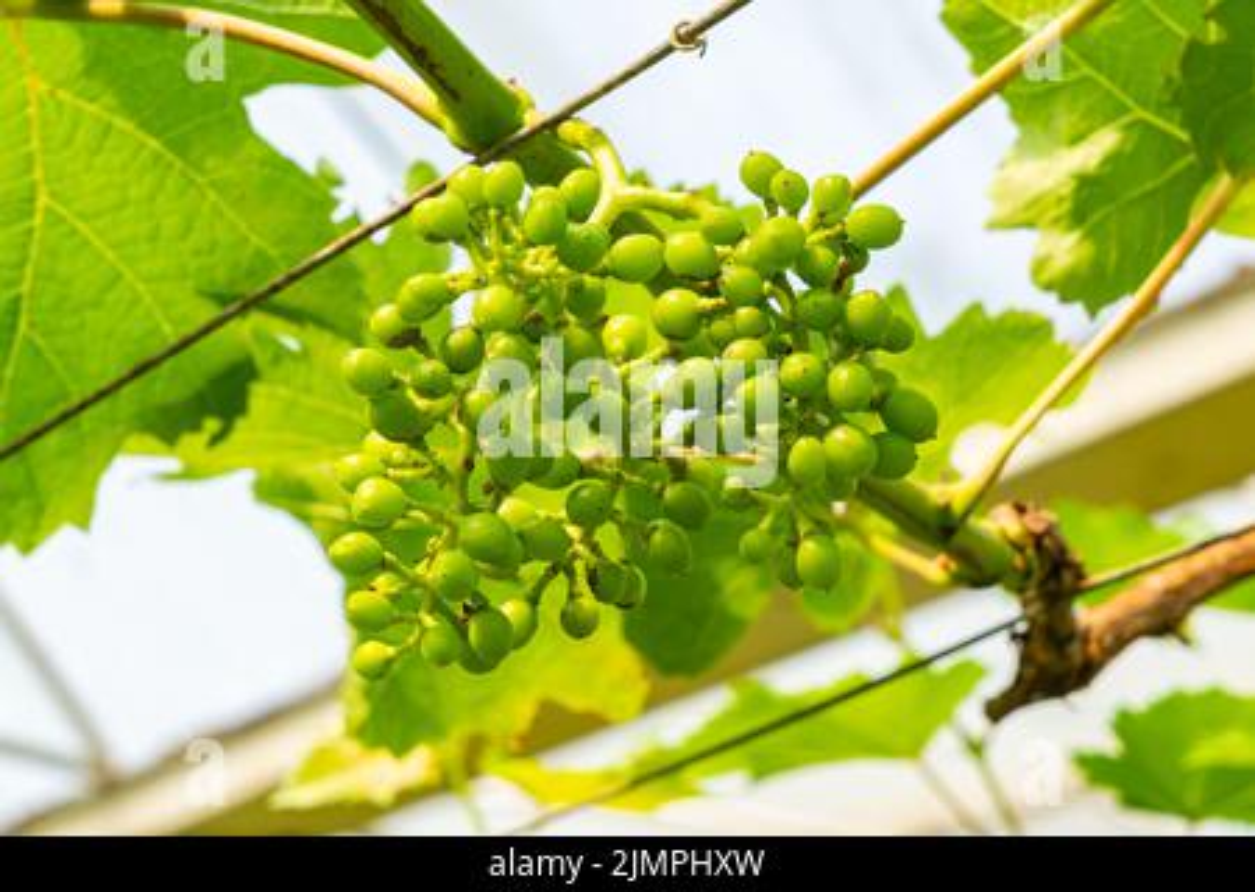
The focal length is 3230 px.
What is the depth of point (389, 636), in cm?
70.2
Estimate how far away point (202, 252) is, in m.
0.90
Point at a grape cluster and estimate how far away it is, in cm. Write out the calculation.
Location: (609, 491)
Opposite edges: (330, 553), (899, 235)
Size in pixels = √((899 - 330)² + (553 - 235)²) = 652 px
Real size ≈ 14.0 cm
Distance = focal length × real size / size in pixels = 3230 × 14.0 / 652 = 69.4 cm
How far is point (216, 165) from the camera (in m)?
0.89
